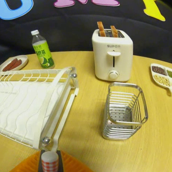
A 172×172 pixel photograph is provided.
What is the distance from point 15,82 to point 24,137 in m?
0.301

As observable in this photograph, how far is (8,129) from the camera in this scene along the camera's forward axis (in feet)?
0.853

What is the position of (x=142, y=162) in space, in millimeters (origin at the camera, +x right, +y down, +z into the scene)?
(141, 171, 177)

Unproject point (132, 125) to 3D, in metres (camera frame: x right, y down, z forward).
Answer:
(0.083, 0.070, 0.179)

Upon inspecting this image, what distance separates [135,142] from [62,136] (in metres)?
0.177

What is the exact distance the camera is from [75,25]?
1.894ft

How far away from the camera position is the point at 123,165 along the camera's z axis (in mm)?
179

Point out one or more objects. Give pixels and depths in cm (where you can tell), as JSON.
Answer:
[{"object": "table", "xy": [159, 151]}, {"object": "metal wire basket", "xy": [124, 115]}, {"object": "white toaster", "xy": [112, 56], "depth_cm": 32.1}, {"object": "white dish rack", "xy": [20, 104], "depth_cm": 33.4}, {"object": "green-labelled bottle", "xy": [42, 51], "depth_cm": 42.5}, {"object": "divided snack tray", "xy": [167, 77]}]

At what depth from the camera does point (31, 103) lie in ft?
1.098

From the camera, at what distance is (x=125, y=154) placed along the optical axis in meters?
0.201

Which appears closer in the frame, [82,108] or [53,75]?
[82,108]

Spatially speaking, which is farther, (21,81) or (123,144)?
(21,81)

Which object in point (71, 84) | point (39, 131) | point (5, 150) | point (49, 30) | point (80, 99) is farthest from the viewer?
point (49, 30)

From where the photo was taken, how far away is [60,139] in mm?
242

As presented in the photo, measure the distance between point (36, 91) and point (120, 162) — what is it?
355 mm

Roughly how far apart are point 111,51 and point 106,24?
14.79 inches

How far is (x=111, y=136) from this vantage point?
223 mm

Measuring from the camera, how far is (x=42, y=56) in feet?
1.442
